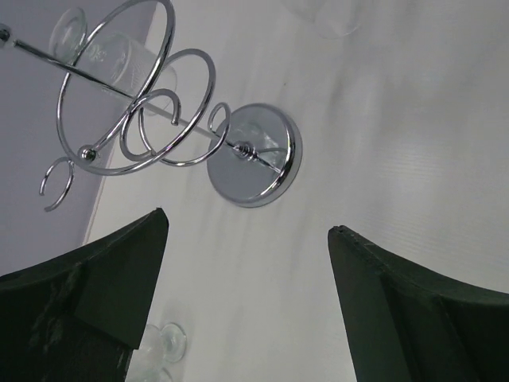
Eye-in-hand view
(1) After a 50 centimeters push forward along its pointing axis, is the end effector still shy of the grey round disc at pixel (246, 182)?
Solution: no
